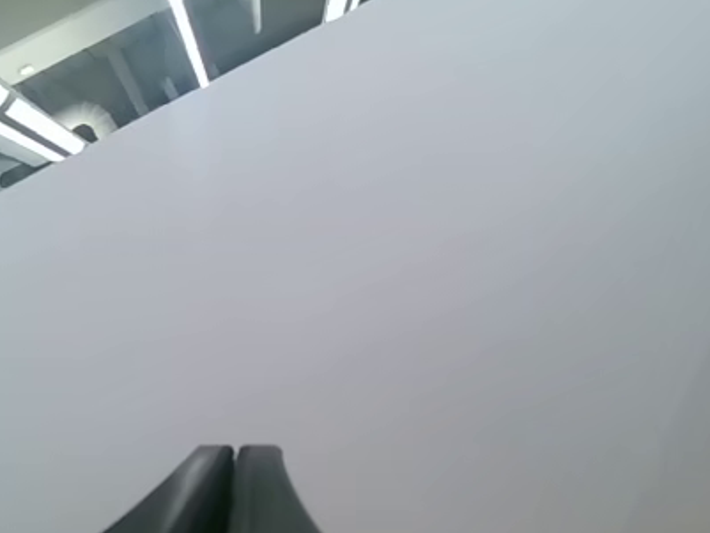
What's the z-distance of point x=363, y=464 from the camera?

607 millimetres

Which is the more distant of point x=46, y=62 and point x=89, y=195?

Point x=46, y=62

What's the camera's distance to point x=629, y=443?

637 millimetres

